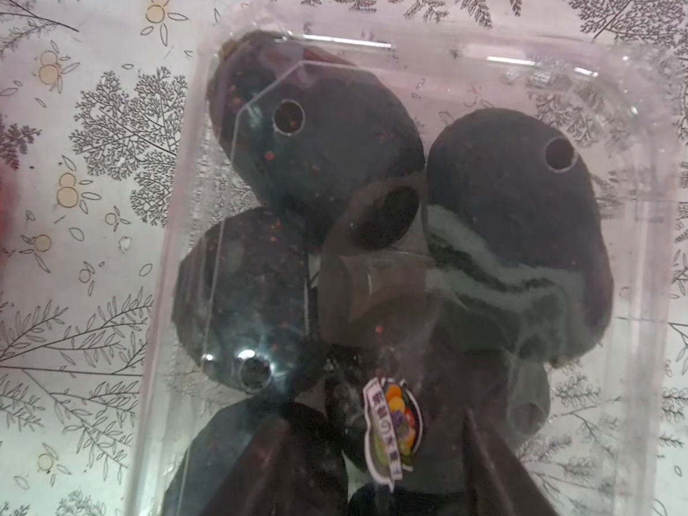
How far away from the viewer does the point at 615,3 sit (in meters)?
0.174

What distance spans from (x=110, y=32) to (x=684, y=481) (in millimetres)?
343

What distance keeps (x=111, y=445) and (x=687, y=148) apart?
0.307m

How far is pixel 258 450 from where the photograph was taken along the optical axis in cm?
8.7

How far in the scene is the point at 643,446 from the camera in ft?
0.582

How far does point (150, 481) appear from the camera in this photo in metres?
0.201

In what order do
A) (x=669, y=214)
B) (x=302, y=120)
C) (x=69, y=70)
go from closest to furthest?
(x=302, y=120) < (x=669, y=214) < (x=69, y=70)

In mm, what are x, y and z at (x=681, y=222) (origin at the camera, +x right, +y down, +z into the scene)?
(162, -16, 173)

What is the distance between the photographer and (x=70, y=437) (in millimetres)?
205

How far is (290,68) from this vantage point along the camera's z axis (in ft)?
0.350

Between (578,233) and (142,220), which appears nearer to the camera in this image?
(578,233)

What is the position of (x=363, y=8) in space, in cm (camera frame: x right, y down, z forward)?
(1.0, -11.8, 18.7)

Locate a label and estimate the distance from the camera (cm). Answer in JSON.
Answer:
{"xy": [392, 437], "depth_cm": 10.2}

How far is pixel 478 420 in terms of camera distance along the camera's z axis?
92 mm

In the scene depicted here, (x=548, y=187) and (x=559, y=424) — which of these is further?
(x=559, y=424)

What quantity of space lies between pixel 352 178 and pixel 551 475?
0.540 ft

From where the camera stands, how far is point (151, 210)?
0.199 metres

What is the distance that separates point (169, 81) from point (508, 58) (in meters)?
0.171
